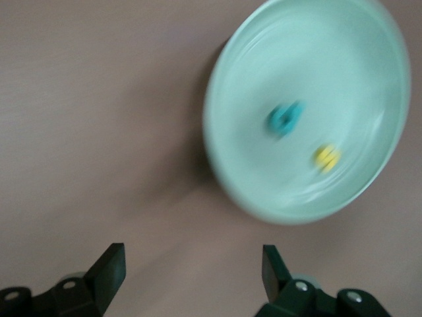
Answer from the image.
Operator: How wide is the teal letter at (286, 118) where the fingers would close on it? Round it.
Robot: Around 1 inch across.
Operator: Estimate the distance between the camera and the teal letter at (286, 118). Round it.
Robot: Around 9 inches.
